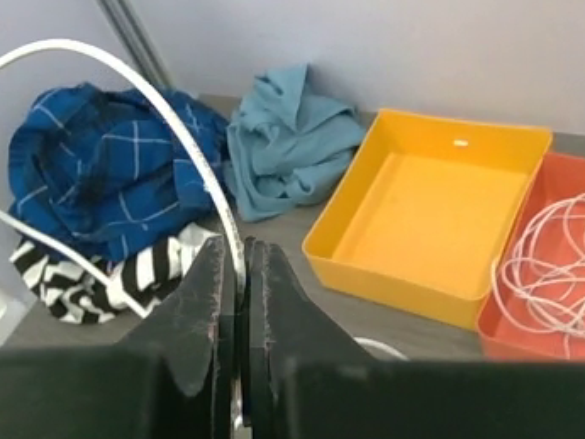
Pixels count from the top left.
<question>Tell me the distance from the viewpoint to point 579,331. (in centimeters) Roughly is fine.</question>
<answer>roughly 56 centimeters</answer>
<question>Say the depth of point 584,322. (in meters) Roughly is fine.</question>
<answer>roughly 0.57 meters</answer>
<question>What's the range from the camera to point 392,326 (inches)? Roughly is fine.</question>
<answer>roughly 25 inches</answer>
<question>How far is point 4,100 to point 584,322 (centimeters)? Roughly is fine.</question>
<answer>roughly 67 centimeters</answer>
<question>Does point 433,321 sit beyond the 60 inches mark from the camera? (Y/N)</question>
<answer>N</answer>
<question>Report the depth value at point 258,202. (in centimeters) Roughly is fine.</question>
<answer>roughly 76 centimeters</answer>
